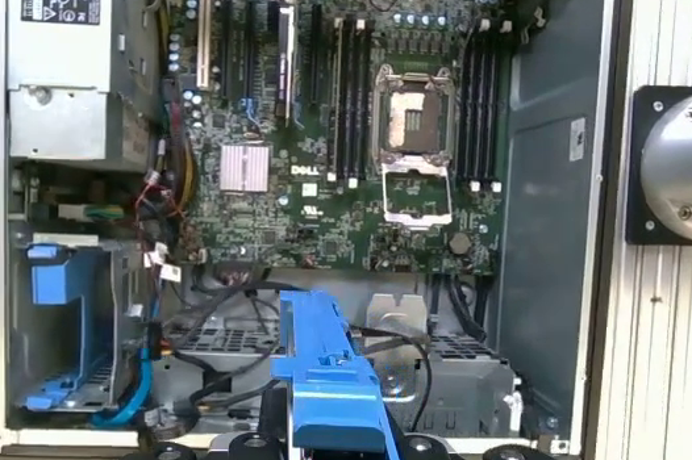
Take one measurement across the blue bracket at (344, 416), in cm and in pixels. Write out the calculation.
Physical size ~ 2.1 cm
Edge pixels: (291, 426), (385, 409)
Apparent size = sqrt((385 - 291)**2 + (426 - 409)**2) = 96 px
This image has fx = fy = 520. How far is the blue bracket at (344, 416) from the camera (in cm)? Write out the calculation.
Depth = focal length * physical size / apparent size = 520 * 2.1 / 96 = 11.4 cm
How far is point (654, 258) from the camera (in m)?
0.546
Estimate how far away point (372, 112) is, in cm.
49.4
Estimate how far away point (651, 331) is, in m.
0.550
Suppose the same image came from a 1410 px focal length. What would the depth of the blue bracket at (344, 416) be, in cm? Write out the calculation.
Depth = focal length * physical size / apparent size = 1410 * 2.1 / 96 = 30.8 cm
